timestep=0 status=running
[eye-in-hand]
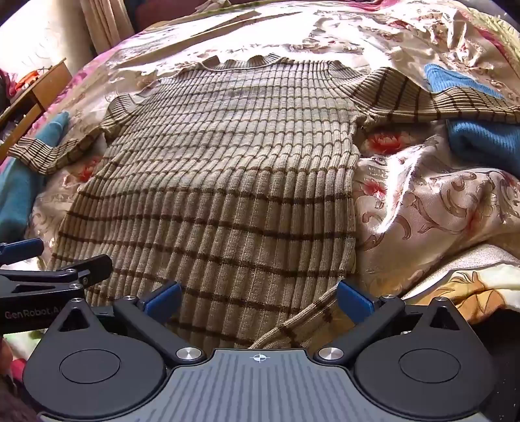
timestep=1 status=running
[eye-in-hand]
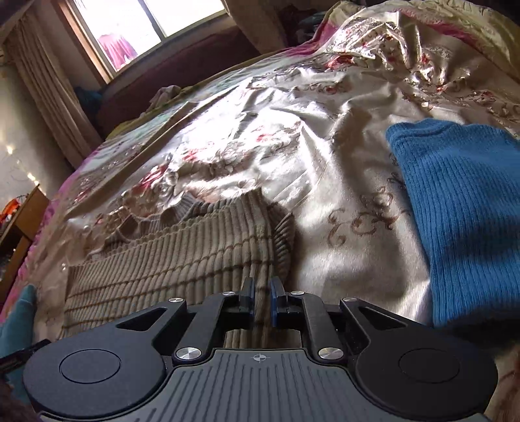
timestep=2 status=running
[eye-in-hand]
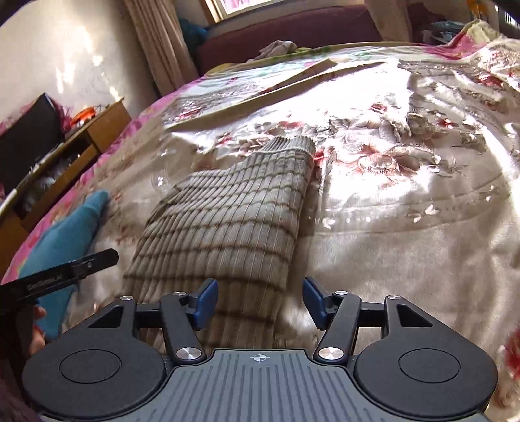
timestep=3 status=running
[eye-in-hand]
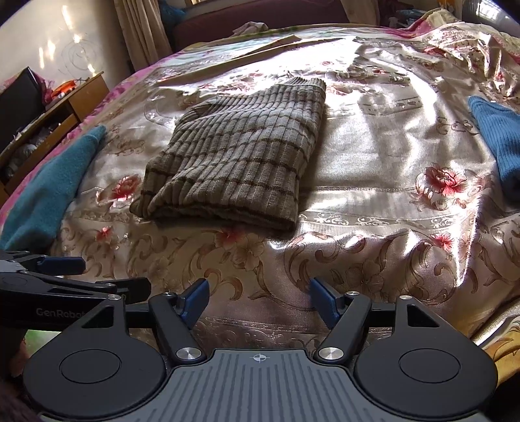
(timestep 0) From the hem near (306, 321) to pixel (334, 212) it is 7.8 centimetres.
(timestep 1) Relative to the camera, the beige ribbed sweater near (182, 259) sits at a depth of 26.3 centimetres.
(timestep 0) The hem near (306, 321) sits 14.8 centimetres from the camera.
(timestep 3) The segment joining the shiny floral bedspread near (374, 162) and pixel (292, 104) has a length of 13.8 centimetres.
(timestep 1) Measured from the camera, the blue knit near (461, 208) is 13.8 centimetres away.
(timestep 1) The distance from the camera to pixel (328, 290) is 19.2 centimetres.
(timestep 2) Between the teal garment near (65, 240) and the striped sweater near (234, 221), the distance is 34.0 centimetres.
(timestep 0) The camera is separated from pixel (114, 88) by 44.6 centimetres.
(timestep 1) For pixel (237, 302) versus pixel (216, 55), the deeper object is pixel (216, 55).
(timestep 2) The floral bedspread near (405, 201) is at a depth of 22.9 centimetres.
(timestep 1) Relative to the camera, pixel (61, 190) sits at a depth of 89.3 centimetres.
